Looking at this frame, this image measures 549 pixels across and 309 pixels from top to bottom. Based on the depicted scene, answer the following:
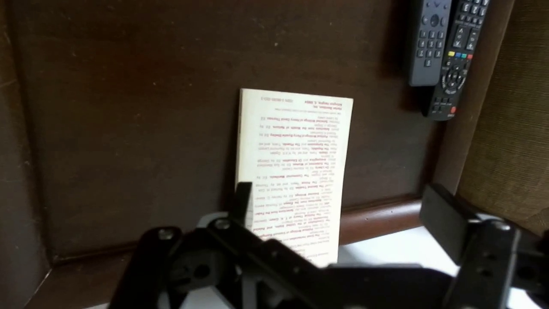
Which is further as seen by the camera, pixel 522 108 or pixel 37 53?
pixel 522 108

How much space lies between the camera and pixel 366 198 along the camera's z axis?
16.13 inches

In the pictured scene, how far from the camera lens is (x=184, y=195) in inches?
11.59

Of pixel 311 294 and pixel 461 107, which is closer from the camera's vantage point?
pixel 311 294

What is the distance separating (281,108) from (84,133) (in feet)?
0.541

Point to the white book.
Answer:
(296,163)

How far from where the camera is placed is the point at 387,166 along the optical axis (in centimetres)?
40.6

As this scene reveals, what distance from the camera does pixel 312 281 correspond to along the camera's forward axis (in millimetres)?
80

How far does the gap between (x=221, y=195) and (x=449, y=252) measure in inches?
8.59

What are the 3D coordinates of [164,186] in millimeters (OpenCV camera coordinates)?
(-100, 27, 283)

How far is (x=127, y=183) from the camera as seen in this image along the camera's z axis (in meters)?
0.268

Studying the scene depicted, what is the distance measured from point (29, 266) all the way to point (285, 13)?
0.289 metres

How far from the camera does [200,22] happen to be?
250 mm

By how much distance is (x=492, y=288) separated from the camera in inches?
3.03

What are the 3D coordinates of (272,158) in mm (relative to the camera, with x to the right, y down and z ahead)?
(-3, 2, 306)

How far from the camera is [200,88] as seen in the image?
0.267m

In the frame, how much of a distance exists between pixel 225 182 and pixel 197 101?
0.085 metres

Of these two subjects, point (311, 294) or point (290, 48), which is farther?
point (290, 48)
